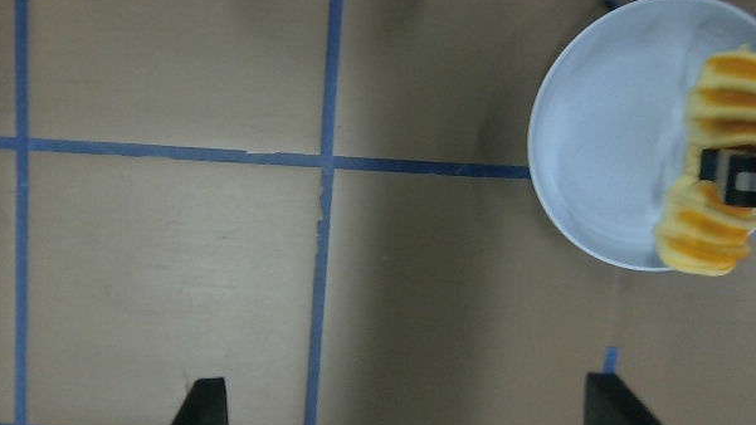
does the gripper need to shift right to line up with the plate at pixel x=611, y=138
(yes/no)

yes

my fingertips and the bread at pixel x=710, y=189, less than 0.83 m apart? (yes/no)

yes

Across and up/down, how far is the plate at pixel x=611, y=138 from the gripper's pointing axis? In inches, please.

right by 7.3, then up by 2.2

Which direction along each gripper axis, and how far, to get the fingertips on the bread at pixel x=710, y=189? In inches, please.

right by 9.1, then up by 1.0, then forward by 9.6

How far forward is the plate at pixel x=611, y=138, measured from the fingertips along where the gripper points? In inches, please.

11.7

